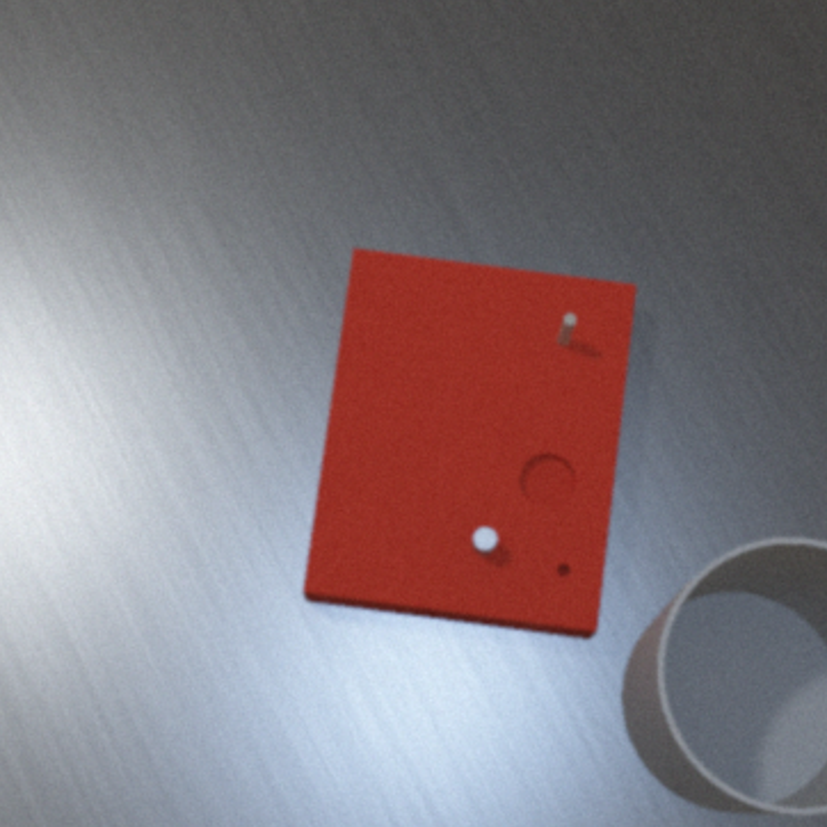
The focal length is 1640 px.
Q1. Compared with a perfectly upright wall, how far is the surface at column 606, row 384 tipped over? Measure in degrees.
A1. 90

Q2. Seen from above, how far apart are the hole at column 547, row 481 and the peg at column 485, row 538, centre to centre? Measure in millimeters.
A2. 32

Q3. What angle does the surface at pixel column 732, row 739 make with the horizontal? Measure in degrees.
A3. 0

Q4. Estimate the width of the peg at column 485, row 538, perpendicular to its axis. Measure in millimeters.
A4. 7

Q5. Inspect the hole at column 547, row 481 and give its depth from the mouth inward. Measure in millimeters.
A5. 5

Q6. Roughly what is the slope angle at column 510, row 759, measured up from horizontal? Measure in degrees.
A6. 0

